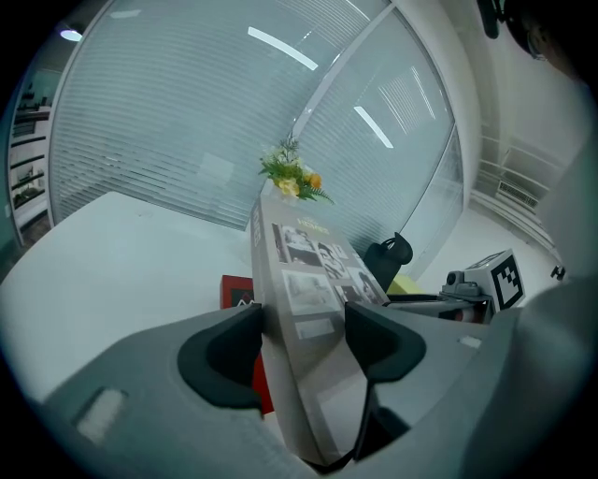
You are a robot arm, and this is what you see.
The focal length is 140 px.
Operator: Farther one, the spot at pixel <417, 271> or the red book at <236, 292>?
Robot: The spot at pixel <417, 271>
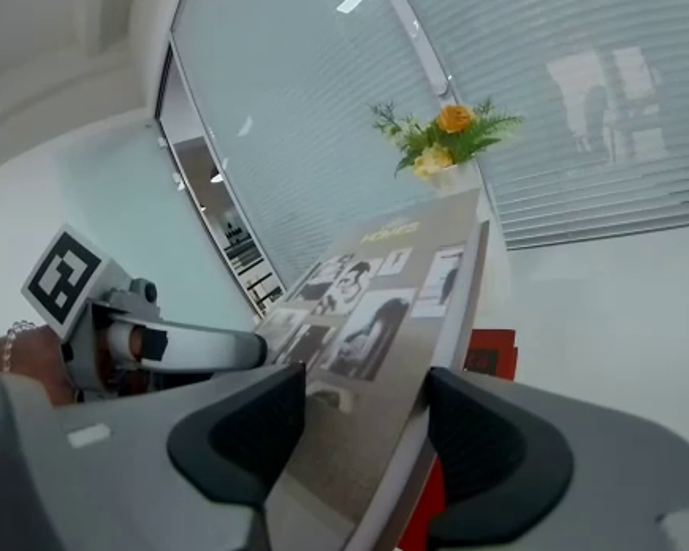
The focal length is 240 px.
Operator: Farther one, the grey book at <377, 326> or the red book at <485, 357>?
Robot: The red book
